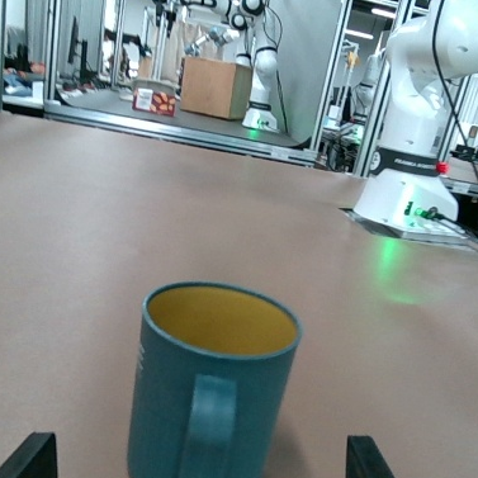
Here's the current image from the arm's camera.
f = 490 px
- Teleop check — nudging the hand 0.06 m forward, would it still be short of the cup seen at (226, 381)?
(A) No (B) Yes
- A
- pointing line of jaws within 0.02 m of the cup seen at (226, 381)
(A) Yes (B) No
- A
